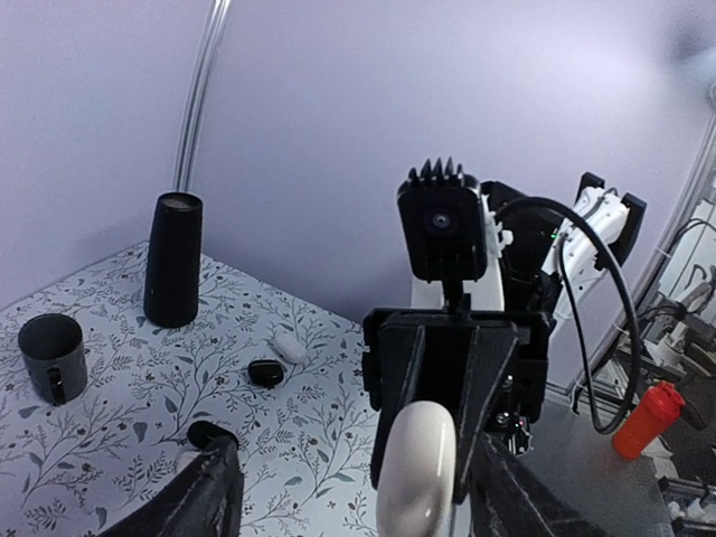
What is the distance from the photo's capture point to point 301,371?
1.968 ft

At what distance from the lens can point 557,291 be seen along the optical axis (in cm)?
31.2

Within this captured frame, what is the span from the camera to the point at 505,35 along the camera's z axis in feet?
1.851

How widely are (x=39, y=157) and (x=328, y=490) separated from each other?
0.646m

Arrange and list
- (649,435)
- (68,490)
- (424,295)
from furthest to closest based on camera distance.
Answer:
(649,435) > (68,490) > (424,295)

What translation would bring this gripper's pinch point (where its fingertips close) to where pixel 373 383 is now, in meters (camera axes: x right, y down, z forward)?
(0.010, 0.018, 0.122)

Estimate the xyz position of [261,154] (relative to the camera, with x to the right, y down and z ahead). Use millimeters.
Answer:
(-197, -229, 768)

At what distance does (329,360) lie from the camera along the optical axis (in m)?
0.647

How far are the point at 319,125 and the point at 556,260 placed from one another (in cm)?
53.6

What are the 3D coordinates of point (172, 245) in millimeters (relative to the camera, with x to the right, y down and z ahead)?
(-270, -26, 524)

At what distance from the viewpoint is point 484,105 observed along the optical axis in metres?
0.619

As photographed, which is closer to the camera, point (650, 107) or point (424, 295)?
point (424, 295)

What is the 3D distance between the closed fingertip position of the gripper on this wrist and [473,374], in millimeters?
74

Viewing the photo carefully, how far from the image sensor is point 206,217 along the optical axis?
2.814ft

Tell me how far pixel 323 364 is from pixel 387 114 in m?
0.464

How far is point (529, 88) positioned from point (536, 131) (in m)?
0.079

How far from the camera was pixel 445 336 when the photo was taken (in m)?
0.180

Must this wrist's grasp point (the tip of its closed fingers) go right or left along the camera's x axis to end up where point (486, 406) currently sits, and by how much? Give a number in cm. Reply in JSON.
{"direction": "right", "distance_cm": 5.1}

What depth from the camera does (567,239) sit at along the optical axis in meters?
0.346

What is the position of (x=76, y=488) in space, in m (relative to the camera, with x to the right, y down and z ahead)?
(-0.307, 0.248, 0.293)

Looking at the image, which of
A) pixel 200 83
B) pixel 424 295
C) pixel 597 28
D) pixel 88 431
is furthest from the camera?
pixel 200 83

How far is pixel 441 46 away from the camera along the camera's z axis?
0.603m

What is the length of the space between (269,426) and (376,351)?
348 millimetres

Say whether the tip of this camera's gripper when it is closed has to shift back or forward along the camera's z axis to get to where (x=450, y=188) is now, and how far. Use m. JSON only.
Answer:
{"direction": "forward", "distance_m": 0.054}

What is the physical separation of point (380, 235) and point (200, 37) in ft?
1.908

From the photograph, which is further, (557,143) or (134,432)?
(557,143)

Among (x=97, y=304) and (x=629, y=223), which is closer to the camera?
(x=629, y=223)
